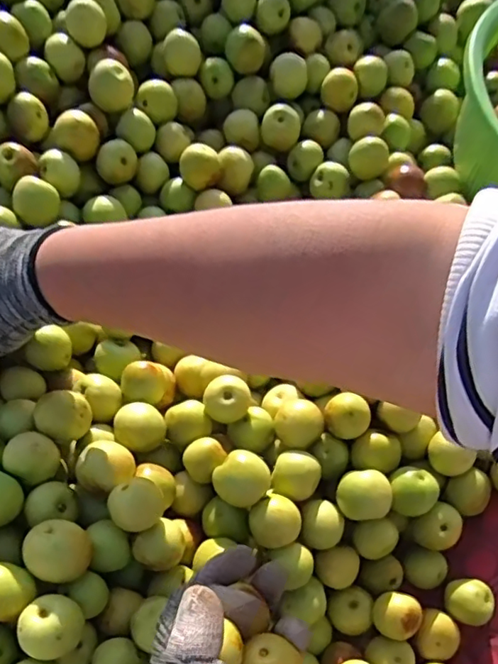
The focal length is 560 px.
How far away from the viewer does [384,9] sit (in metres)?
0.641

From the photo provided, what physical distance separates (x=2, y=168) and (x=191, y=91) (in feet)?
0.613

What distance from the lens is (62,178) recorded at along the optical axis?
49.5 centimetres

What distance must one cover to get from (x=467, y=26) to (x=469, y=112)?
17.2cm

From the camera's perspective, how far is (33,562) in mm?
292

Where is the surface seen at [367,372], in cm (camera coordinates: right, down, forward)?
(5.7, 2.2, 27.3)

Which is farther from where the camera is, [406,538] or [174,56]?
[174,56]

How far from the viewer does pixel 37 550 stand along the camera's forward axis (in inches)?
11.46

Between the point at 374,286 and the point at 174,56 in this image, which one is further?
the point at 174,56

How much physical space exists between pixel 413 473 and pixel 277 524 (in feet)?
0.343

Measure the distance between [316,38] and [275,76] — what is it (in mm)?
68

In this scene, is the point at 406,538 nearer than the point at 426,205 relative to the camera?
No

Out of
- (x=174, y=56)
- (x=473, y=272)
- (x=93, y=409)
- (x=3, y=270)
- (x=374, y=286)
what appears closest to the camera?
(x=473, y=272)

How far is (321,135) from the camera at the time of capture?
0.583 metres

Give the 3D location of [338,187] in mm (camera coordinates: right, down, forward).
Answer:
(78, -116, 549)

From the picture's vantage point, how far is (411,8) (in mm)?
630

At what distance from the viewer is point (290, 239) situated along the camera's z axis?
26.1 cm

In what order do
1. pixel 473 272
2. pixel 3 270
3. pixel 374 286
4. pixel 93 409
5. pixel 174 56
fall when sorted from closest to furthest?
pixel 473 272 < pixel 374 286 < pixel 3 270 < pixel 93 409 < pixel 174 56

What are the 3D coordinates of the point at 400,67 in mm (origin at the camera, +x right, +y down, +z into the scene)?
(141, -231, 612)

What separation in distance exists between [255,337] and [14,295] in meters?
0.136

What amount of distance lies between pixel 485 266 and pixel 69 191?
37.5cm

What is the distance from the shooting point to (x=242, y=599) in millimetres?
250

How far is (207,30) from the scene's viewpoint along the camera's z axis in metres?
0.619
